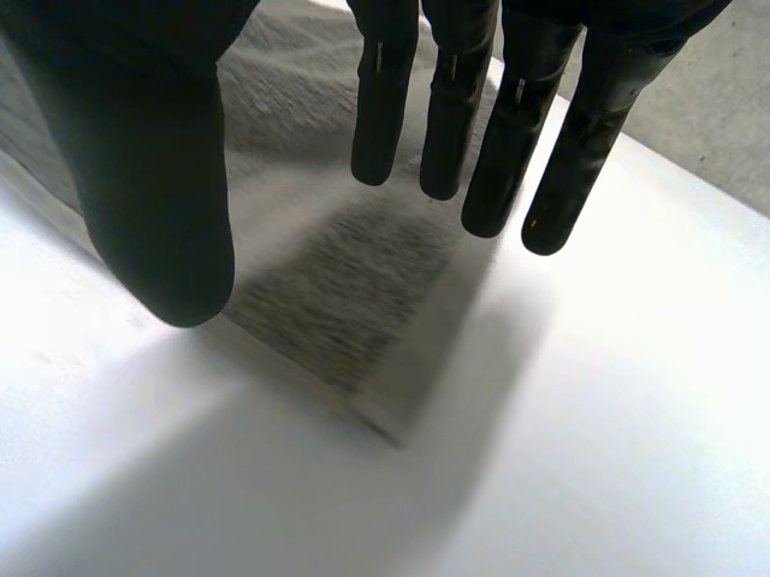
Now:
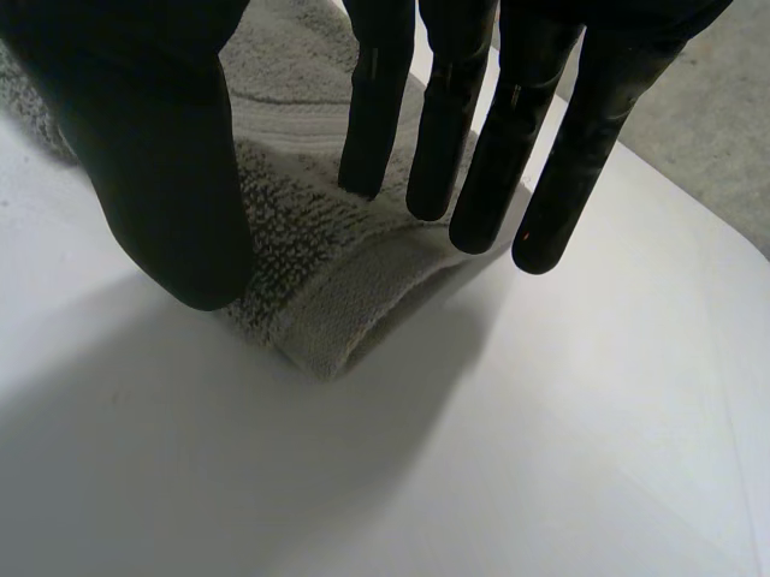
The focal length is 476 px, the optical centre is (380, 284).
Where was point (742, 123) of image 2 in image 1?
out of view
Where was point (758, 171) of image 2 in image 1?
out of view
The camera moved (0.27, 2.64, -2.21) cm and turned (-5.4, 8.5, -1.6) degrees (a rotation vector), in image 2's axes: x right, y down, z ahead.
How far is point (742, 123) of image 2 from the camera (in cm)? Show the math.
In image 1: out of view, so can't triangulate
Depth ≈ 54.0 cm
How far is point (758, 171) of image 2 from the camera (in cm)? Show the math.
In image 1: out of view, so can't triangulate
Depth ≈ 55.3 cm
